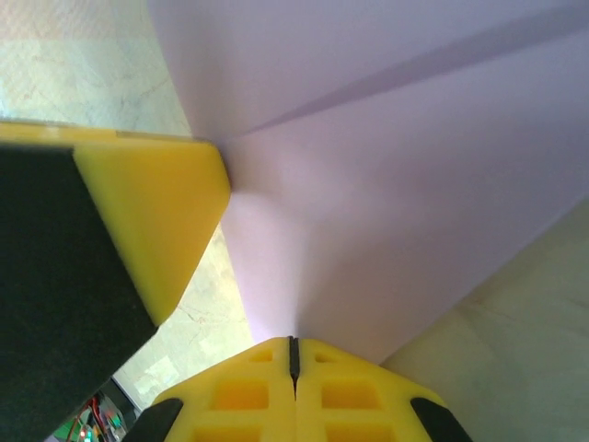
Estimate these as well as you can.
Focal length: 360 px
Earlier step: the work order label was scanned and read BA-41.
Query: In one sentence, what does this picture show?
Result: A pale lavender sheet with a crease or fold lies on a light, marbled surface, with yellow gripper fingers at the bottom and a yellow and black object at the left.
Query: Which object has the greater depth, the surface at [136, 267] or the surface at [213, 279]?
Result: The surface at [213, 279]
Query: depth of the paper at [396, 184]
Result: 61 millimeters
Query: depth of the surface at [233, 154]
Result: 88 millimeters
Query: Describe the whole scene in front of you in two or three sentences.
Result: A light purple sheet fills much of the view, with a darker band running across its upper part, and it rests on a pale, marbled surface. Yellow gripper fingers reach in from the bottom edge, and a chunky yellow and black object is at the left. Some wires and small lights or electronics can be seen in the bottom left corner.
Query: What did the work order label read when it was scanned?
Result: The work order label read BA-41.
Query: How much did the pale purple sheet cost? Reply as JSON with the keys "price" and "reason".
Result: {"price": null, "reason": "I can't tell what the sheet cost from a photo."}
